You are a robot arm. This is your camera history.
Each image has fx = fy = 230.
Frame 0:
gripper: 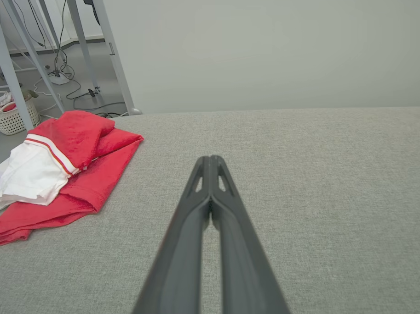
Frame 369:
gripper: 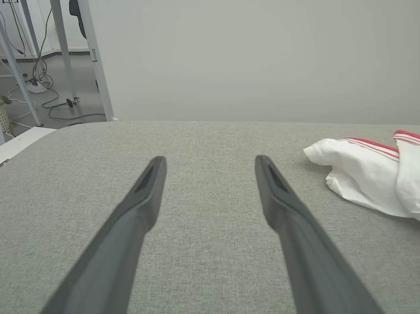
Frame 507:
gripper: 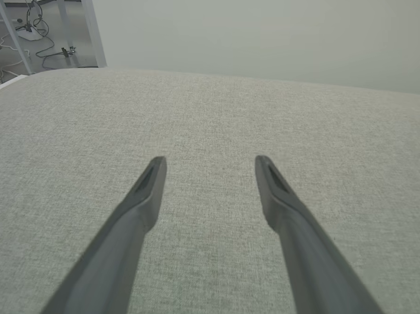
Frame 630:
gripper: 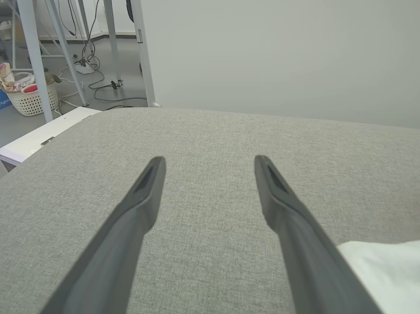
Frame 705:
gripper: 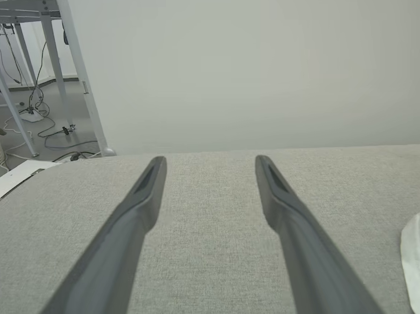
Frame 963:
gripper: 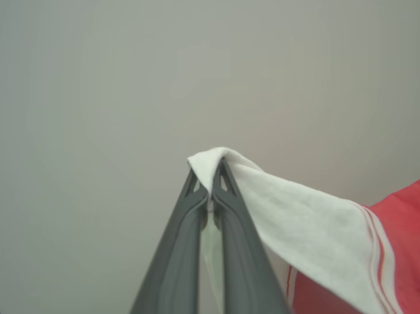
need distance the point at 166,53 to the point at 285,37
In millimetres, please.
192 millimetres
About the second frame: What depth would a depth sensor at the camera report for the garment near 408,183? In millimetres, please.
228 millimetres
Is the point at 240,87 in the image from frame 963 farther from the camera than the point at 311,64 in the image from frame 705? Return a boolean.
False
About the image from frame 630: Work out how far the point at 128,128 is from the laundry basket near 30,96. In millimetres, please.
1097 millimetres
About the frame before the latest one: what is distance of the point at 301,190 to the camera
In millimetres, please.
311 millimetres
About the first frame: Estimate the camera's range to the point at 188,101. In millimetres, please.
696 millimetres
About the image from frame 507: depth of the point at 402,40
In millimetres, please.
480 millimetres
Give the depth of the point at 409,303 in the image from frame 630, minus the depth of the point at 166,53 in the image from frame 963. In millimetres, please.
-203 millimetres
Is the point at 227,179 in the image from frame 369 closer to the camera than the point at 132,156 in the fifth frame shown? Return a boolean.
True
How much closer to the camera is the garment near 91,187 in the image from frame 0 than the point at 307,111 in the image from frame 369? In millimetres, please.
372 millimetres
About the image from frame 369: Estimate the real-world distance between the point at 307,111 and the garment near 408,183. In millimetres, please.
466 millimetres
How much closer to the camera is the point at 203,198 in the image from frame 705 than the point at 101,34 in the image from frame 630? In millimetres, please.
2363 millimetres
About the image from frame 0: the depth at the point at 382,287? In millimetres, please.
194 millimetres
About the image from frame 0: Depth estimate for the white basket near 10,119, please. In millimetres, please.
1082 millimetres
